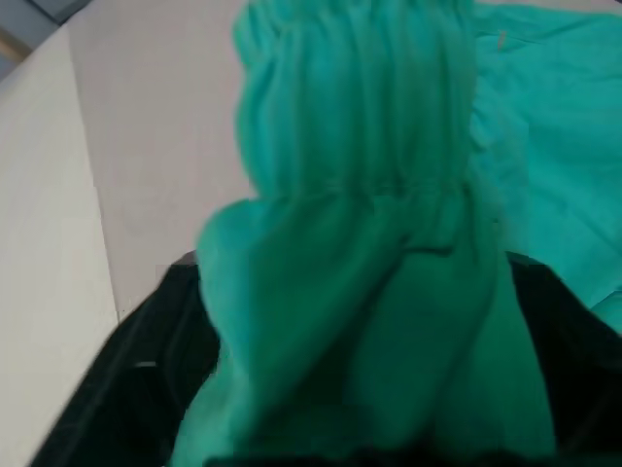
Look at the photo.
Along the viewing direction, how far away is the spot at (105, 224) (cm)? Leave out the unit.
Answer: 32.1
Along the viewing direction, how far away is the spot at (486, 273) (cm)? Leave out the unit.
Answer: 6.5
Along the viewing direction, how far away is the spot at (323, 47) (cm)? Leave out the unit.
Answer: 6.5
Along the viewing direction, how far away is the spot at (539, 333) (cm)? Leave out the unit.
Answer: 6.7
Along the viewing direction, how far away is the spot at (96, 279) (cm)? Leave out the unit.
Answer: 30.2
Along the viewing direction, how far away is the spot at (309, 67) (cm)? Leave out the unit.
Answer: 6.4
